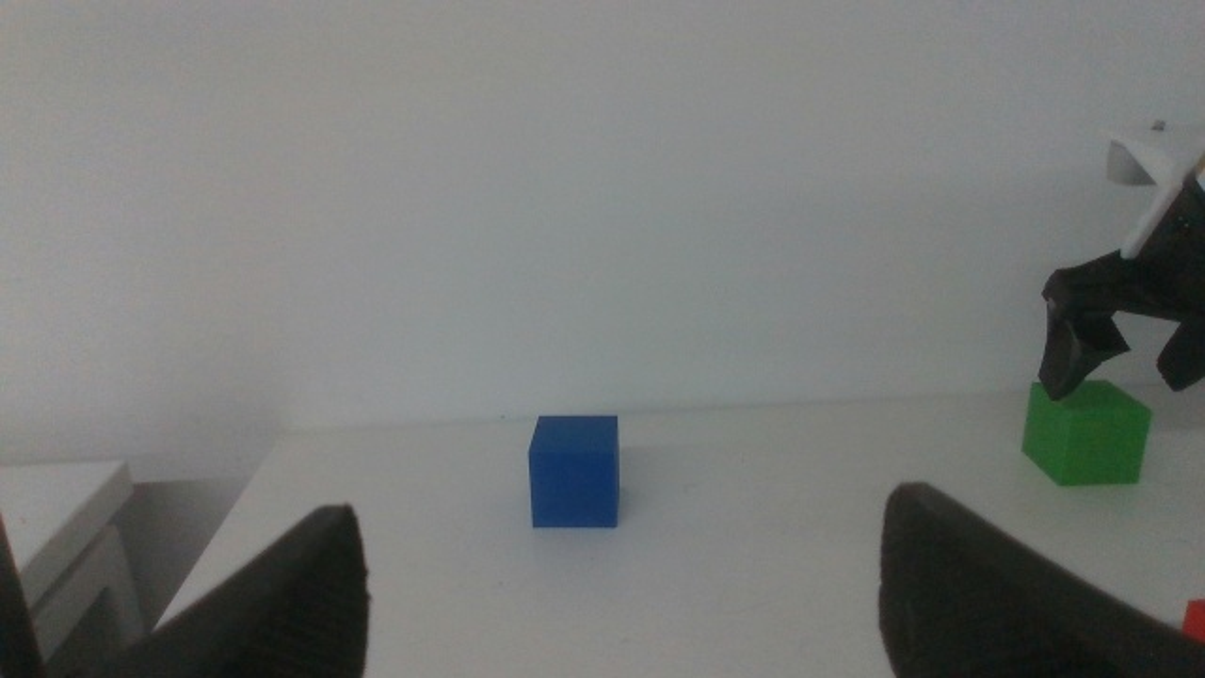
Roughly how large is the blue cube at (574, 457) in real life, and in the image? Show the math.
True span: about 6.7 cm
Edge pixels: (574, 417), (574, 526)
Apparent span = 526 - 417 = 109 px
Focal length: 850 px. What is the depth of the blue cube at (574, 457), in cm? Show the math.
Distance from the camera = focal length * true span / apparent span = 850 * 6.7 / 109 = 52.2 cm
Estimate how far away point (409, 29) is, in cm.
57.0
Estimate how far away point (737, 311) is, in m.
0.646
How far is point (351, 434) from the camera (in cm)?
66.1
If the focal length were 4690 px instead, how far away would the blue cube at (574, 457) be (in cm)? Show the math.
Distance from the camera = focal length * true span / apparent span = 4690 * 6.7 / 109 = 288.3 cm
